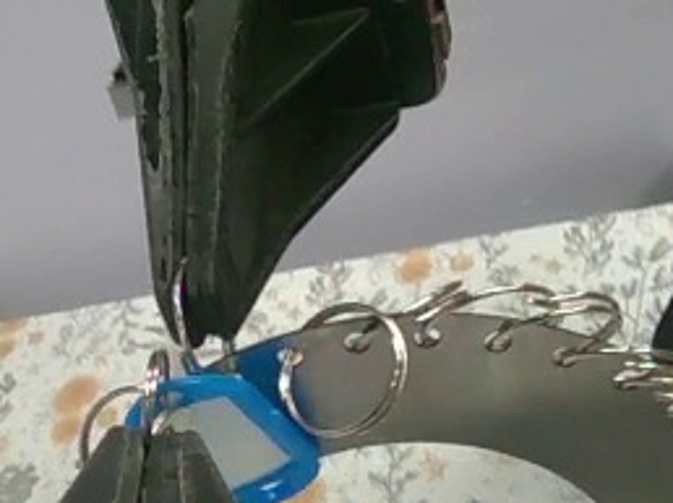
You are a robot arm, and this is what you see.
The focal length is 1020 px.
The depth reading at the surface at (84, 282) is 39.4 inches.
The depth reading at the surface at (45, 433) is 32.3 inches.
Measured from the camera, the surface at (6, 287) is 40.4 inches away.
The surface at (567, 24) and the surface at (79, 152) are 16.5 inches apart.
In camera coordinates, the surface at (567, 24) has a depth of 30.3 inches.
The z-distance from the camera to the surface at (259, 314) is 33.5 inches.
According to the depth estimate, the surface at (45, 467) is 31.0 inches from the camera.
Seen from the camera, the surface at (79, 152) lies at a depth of 35.4 inches.
